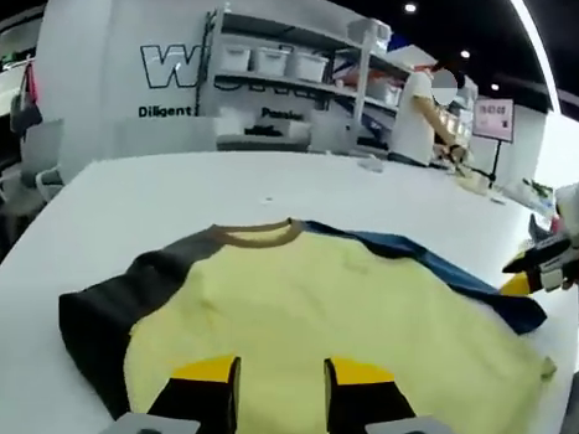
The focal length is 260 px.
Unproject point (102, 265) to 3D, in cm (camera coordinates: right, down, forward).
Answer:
(-22.0, 5.2, 24.8)

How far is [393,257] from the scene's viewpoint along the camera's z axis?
0.342 m

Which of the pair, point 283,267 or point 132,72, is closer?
point 283,267

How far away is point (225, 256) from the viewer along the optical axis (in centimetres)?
29.8

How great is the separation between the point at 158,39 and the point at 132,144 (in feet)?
6.113

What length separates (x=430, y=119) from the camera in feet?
4.707

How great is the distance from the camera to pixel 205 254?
0.293 metres

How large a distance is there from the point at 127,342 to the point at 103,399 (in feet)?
0.155

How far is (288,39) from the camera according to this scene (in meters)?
2.412

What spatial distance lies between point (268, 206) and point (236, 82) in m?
2.460

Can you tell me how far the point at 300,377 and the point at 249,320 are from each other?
0.226ft

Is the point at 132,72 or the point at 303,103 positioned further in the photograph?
the point at 303,103

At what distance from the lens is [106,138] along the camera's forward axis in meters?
1.951

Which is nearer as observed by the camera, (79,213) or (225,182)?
(79,213)

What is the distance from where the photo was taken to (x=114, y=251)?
0.918ft

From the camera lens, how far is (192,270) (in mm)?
252

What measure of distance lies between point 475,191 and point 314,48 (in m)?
2.542

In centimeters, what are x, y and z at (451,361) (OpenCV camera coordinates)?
(15.0, 12.6, 17.9)

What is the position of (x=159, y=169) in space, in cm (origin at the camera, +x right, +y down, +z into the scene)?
(-37.1, -14.5, 68.5)

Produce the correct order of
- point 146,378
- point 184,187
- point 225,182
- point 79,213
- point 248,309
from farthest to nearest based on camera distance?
point 225,182 → point 184,187 → point 79,213 → point 248,309 → point 146,378

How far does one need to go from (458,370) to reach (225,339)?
0.206 m

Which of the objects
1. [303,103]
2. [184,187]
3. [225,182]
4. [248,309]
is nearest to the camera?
[248,309]

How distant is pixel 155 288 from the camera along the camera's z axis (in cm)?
21.7
